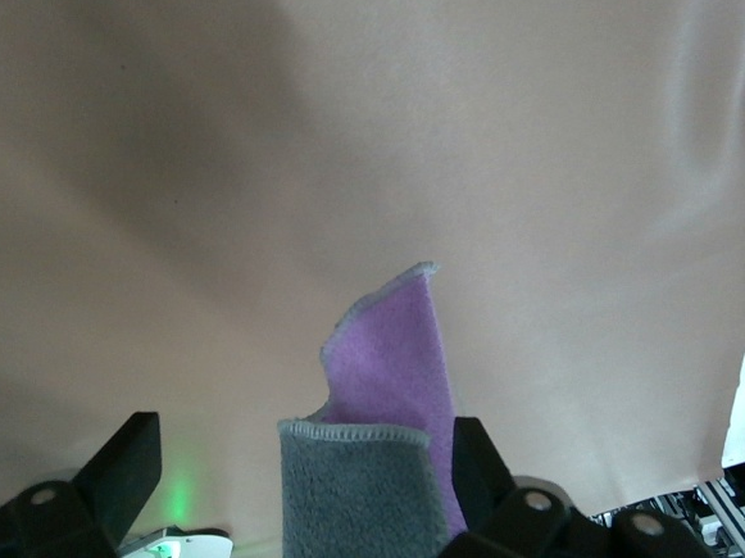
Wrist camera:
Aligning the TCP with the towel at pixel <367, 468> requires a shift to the right.
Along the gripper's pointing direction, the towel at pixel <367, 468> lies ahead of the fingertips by 0.008 meters.
